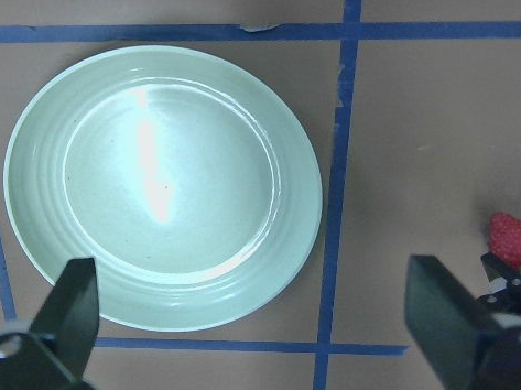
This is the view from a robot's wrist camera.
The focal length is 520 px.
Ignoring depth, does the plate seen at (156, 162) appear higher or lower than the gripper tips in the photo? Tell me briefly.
In the photo, the plate seen at (156, 162) appears higher than the gripper tips.
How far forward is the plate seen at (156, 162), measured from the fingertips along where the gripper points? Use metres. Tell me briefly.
About 0.171 m.
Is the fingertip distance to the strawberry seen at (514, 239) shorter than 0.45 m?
Yep
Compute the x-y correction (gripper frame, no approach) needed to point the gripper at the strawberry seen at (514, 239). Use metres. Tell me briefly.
You'd move 0.163 m to the right and 0.047 m down.
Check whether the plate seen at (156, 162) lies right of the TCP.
Nope
